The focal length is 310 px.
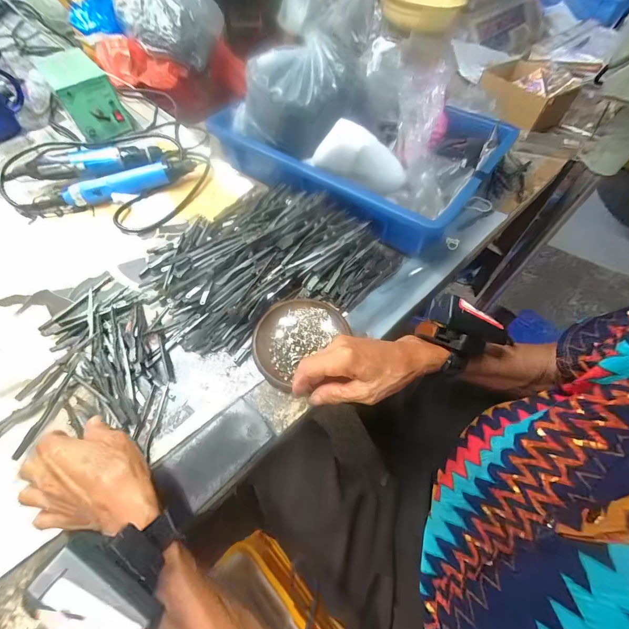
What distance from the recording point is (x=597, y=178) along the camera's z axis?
543 millimetres

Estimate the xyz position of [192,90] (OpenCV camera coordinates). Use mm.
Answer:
(-313, -577, 795)

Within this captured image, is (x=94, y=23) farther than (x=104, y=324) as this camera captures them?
Yes

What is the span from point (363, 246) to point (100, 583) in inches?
15.54

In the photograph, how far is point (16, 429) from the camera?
1.063ft

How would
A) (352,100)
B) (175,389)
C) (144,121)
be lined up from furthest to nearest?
(144,121) > (352,100) > (175,389)

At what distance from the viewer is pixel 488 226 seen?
0.476 meters

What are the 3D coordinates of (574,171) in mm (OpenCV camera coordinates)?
(476, -262, 567)

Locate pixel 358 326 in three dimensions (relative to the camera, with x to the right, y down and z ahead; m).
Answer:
(0.056, 0.015, 0.386)

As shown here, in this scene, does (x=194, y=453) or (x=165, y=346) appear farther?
(x=165, y=346)

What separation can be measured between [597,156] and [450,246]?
1.075 feet

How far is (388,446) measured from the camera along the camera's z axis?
39.6cm

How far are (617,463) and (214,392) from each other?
0.339 m

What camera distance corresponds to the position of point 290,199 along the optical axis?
44.8 centimetres

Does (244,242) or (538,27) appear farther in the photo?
(538,27)

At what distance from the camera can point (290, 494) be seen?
1.175ft

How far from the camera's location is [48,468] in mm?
233

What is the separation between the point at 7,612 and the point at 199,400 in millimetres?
215

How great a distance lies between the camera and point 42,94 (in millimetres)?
660

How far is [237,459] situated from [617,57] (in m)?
0.668

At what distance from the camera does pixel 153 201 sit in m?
0.523

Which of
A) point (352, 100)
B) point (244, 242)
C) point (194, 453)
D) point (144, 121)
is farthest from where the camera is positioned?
point (144, 121)

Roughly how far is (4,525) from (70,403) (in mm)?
113
